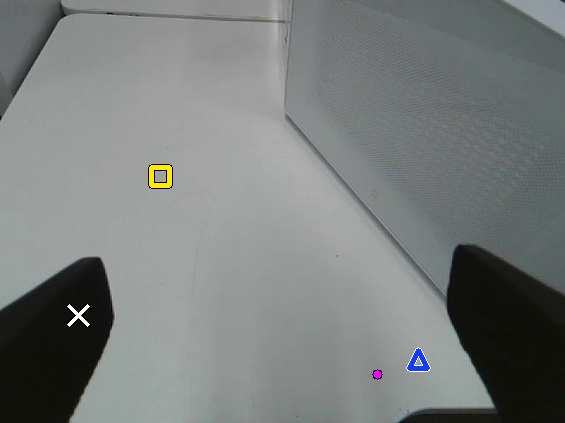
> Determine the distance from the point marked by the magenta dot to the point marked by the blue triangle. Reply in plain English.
The distance from the point marked by the magenta dot to the point marked by the blue triangle is 39 millimeters.
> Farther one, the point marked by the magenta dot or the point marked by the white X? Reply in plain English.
Comparing the point marked by the magenta dot with the point marked by the white X, the object at greater depth is the point marked by the magenta dot.
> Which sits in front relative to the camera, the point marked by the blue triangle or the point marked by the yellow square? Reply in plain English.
Of the point marked by the blue triangle and the point marked by the yellow square, the one in front from the camera's view is the point marked by the blue triangle.
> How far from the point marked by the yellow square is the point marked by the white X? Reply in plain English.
The estimated distance from the point marked by the yellow square to the point marked by the white X is 383 millimeters.
